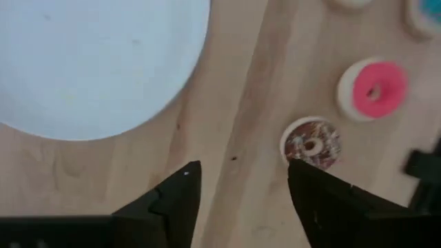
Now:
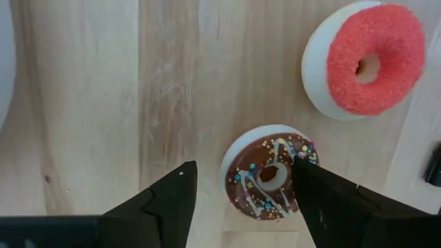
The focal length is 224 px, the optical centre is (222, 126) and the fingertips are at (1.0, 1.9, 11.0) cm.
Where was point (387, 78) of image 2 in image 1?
[385, 99]
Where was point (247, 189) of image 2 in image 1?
[297, 149]
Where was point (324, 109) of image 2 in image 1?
[348, 111]
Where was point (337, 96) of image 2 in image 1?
[355, 106]
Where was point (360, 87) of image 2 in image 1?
[369, 102]
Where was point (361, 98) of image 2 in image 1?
[369, 108]
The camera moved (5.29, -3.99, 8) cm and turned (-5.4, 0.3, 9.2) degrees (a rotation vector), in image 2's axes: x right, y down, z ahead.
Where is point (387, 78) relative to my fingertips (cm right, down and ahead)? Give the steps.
Match in image 1: (385, 99)
Lens distortion: small
Without the rotation = (385, 99) rotated by (5.4, -0.3, -9.2) degrees = (378, 51)
Disparity in y = 51 - 78 = -27 px
Pixels from centre = 51 - 126 = -75 px
Depth = (focal length * move down - pixels from centre * move ahead) / disparity = (224 * (-3.99) - (-75) * 8) / (-27) = (-893.76 - (-600)) / (-27) = -293.76 / (-27) = 10.9 cm
Right of the camera ≈ 8.2 cm
Down from the camera ≈ -2.3 cm
From the fingertips = (right, down, depth) - fingertips = (8.2, -2.3, 10.9) - (1.0, 1.9, 11.0) = (7.2, -4.2, -0.1) cm
Between the fingers? no
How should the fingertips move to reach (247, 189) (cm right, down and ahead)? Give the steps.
Match in image 1: (297, 149)
Lens distortion: small
Without the rotation = (297, 149) rotated by (5.4, -0.3, -9.2) degrees = (297, 116)
Disparity in y = 116 - 189 = -73 px
Pixels from centre = 116 - 126 = -10 px
Depth = (focal length * move down - pixels from centre * move ahead) / disparity = (224 * (-3.99) - (-10) * 8) / (-73) = (-893.76 - (-80)) / (-73) = -813.76 / (-73) = 11.1 cm
Right of the camera = (x - centre x) * depth / focal length = (247 - 222) * 11.1 / 224 = 1.2 cm
Down from the camera = (y - centre y) * depth / focal length = (189 - 126) * 11.1 / 224 = 3.1 cm
From the fingertips = (right, down, depth) - fingertips = (1.2, 3.1, 11.1) - (1.0, 1.9, 11.0) = (0.2, 1.2, 0.1) cm
Between the fingers? maybe
